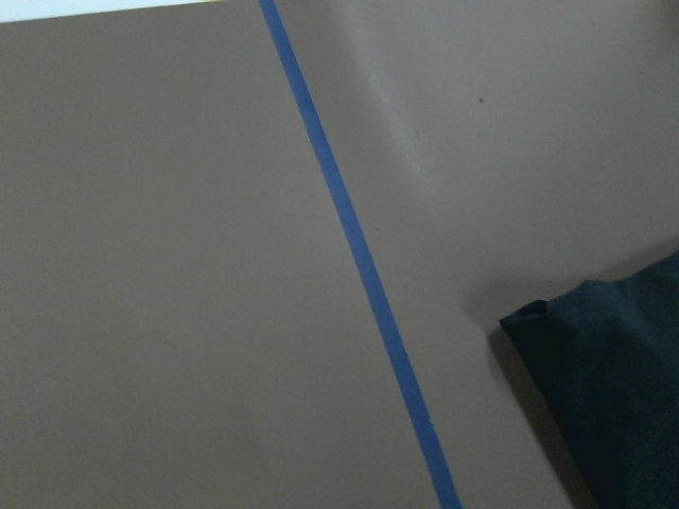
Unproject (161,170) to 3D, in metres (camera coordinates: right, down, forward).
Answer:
(-0.100, -0.049, 0.277)

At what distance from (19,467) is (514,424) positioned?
232 millimetres

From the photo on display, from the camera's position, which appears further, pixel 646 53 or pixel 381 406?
pixel 646 53

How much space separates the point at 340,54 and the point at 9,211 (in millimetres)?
220

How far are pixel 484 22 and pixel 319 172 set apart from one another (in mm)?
189

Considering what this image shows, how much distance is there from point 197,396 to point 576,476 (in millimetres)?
194

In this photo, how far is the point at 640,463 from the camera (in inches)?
10.16

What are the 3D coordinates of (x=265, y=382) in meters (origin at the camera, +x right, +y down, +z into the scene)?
(-0.037, 0.061, 0.243)

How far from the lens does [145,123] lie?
287 millimetres

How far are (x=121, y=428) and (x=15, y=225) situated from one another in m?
0.12

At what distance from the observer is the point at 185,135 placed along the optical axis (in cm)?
28.9

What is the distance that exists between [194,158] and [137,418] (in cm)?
14.3

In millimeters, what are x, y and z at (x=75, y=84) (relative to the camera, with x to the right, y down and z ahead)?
(-155, -102, 290)

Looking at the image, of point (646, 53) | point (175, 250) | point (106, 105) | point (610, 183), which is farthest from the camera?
point (646, 53)

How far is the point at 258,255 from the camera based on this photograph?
268 millimetres

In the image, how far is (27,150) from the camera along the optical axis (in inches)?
10.57

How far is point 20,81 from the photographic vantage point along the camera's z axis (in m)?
0.28

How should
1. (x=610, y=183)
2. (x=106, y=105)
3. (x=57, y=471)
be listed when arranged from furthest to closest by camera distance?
(x=610, y=183), (x=106, y=105), (x=57, y=471)

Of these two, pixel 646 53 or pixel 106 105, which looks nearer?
pixel 106 105

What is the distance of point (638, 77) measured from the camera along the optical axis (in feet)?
1.23

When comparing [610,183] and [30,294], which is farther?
[610,183]

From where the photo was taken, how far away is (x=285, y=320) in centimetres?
25.6

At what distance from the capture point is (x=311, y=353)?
0.25 metres
